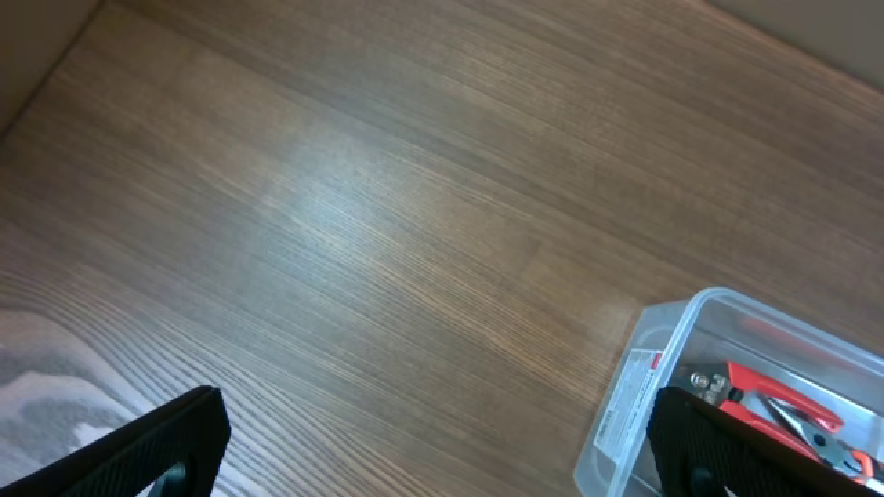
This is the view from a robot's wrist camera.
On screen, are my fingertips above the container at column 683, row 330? No.
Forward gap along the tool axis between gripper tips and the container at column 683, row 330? Close to 0.160 m.
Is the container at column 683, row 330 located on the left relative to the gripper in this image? no
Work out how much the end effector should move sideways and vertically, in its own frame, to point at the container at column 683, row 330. The gripper should go 0.152 m to the right and 0.098 m down.
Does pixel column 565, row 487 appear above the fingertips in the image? No.
